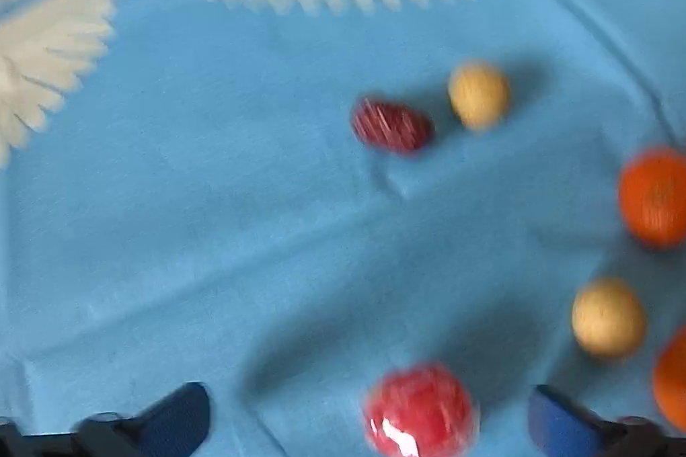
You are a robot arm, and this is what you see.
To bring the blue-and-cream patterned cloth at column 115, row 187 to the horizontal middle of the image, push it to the right.
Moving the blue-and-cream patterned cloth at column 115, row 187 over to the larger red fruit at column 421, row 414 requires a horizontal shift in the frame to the right.
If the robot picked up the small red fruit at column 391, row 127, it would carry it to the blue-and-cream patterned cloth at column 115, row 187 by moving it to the left in the frame.
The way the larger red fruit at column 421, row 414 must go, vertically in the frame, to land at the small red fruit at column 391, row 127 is up.
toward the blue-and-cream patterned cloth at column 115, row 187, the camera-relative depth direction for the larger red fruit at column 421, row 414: farther
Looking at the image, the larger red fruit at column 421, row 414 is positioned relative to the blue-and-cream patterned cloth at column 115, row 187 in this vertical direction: down.
